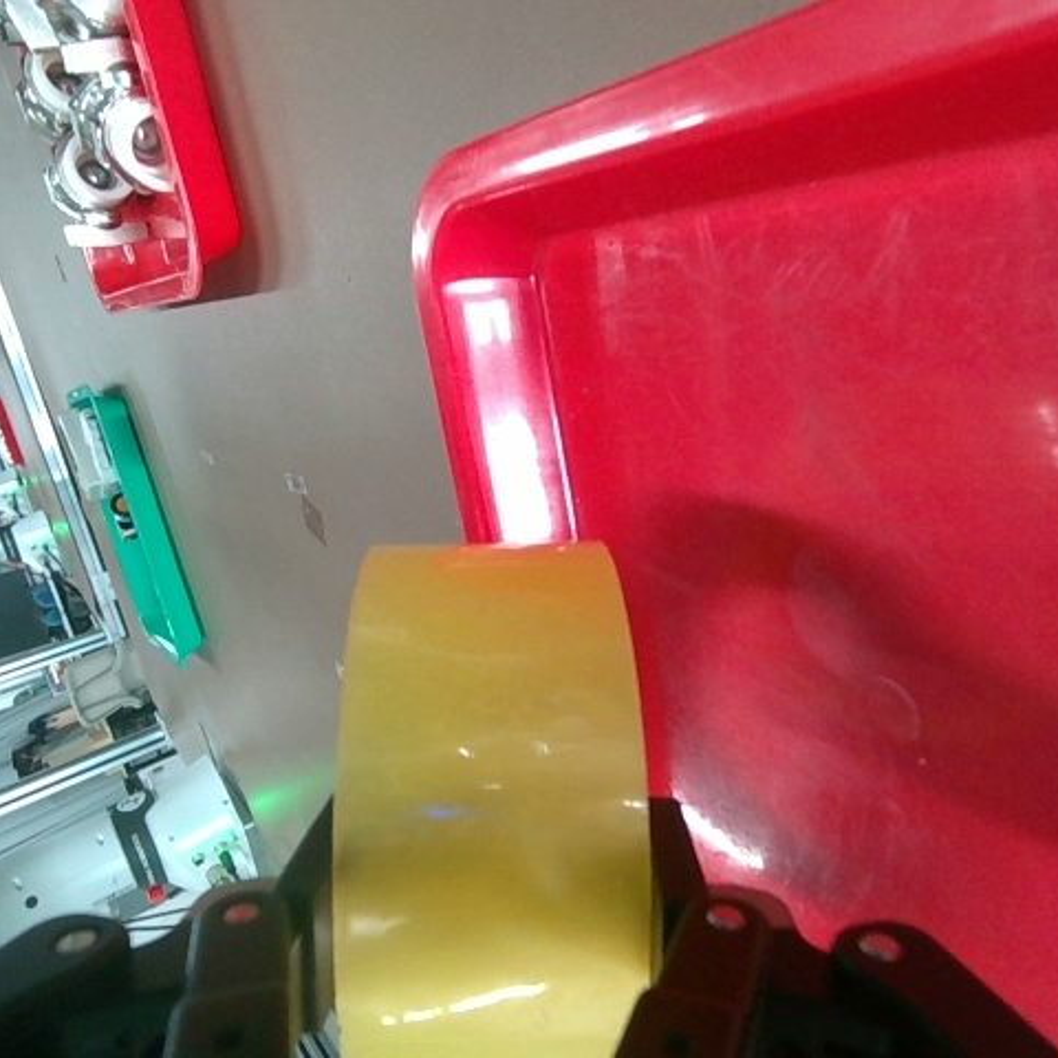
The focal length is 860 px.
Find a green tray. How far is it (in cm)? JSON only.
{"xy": [177, 640], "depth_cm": 96.7}
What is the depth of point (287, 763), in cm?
80.5
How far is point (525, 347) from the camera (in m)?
0.254
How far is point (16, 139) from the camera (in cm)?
93.3
